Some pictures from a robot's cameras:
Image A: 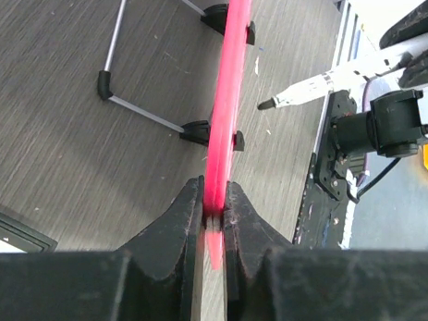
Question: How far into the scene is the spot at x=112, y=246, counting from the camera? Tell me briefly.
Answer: Roughly 34.3cm from the viewpoint.

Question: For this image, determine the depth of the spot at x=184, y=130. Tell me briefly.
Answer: Depth: 41.4cm.

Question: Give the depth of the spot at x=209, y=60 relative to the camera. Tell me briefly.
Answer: That's 46.2cm.

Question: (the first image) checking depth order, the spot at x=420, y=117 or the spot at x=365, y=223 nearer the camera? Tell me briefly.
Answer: The spot at x=420, y=117, I think.

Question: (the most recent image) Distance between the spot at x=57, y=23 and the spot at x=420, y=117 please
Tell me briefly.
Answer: ~44.2cm

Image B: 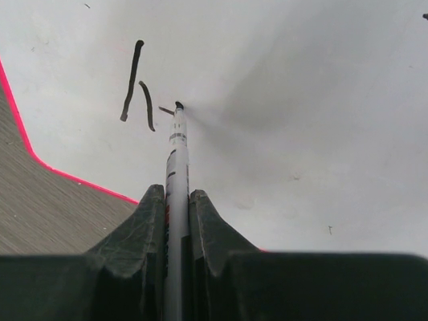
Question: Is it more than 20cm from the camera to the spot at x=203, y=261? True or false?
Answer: False.

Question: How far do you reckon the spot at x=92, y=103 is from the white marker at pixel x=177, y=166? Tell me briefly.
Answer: Best guess: 8.9cm.

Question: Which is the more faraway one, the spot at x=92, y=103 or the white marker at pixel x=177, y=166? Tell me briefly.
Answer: Probably the spot at x=92, y=103.

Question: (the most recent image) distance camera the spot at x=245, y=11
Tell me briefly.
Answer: The spot at x=245, y=11 sits about 12.7cm away.

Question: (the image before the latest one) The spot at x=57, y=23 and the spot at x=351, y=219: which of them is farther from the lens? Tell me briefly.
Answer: the spot at x=351, y=219

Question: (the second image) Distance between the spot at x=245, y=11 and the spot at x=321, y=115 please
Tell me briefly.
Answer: Roughly 6.0cm.

